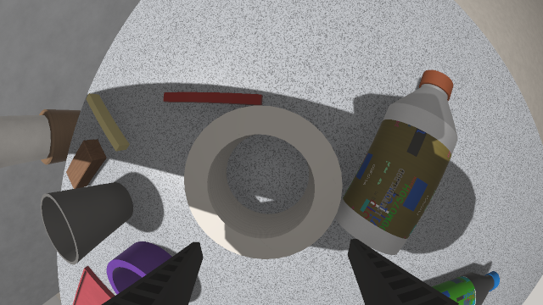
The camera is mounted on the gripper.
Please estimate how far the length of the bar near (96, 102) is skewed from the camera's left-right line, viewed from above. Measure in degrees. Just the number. 47
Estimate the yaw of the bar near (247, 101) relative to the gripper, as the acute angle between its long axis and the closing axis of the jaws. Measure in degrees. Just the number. 6
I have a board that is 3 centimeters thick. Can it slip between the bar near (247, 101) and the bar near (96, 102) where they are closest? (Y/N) Y
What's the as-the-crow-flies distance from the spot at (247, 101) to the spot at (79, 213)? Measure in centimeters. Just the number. 18
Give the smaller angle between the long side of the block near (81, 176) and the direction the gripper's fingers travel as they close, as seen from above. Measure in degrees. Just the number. 36
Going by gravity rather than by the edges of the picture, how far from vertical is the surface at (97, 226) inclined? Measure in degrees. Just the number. 6
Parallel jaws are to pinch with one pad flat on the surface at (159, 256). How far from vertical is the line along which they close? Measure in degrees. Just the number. 90
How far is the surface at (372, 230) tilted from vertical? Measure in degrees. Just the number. 64
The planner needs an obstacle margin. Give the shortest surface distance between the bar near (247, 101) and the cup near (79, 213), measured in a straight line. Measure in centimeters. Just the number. 11
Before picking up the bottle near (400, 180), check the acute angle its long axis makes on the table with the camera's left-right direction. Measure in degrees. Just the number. 63
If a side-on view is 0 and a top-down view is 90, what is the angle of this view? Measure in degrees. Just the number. 82
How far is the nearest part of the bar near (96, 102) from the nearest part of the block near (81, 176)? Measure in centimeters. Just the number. 3
